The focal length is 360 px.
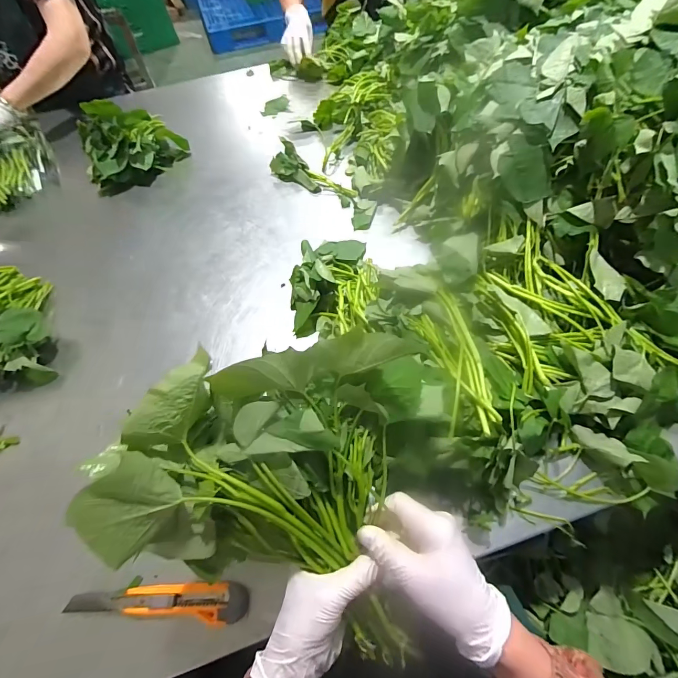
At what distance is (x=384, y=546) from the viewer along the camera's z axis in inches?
12.18

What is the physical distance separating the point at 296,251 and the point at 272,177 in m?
0.215

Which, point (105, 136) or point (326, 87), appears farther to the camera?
point (326, 87)

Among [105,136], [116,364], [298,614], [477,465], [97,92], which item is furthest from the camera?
[97,92]

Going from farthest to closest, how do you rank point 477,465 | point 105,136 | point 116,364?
point 105,136
point 116,364
point 477,465

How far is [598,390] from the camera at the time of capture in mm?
445

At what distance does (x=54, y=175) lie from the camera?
0.799 metres

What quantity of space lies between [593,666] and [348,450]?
257 millimetres

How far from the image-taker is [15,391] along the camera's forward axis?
0.563 metres

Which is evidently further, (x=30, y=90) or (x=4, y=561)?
(x=30, y=90)

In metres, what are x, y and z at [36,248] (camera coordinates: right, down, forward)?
(-0.684, -0.205, 0.821)

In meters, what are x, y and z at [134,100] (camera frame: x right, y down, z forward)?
(-0.552, -0.643, 0.979)

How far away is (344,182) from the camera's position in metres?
0.766

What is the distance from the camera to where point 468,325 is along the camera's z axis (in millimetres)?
497

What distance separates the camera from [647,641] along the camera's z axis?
0.510 meters

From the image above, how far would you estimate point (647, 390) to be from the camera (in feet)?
1.404

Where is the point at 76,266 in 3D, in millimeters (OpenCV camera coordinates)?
(-519, -144, 718)

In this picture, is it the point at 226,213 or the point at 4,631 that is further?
the point at 226,213

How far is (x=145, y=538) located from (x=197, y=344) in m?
0.347

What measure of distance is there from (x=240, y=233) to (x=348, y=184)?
250mm

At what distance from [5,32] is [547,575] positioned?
4.797 ft

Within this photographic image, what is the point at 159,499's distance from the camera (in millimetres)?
271

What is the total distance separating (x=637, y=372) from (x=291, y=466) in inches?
16.59
